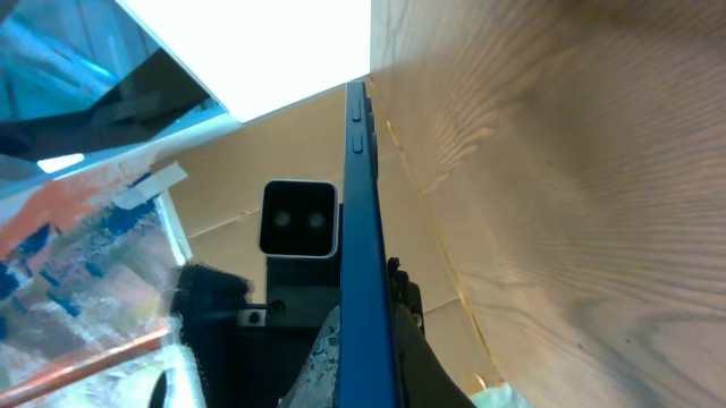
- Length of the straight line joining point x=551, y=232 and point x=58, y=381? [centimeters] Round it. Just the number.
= 104
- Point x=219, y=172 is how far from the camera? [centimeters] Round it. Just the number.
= 87
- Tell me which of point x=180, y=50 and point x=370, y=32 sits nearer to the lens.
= point x=180, y=50
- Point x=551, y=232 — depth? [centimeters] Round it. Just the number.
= 36
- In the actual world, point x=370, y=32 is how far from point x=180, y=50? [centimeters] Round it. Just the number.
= 36
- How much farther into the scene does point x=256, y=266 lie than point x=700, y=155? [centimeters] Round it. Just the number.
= 66
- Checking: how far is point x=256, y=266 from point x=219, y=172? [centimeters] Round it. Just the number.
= 24
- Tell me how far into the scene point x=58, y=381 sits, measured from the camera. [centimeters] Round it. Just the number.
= 82
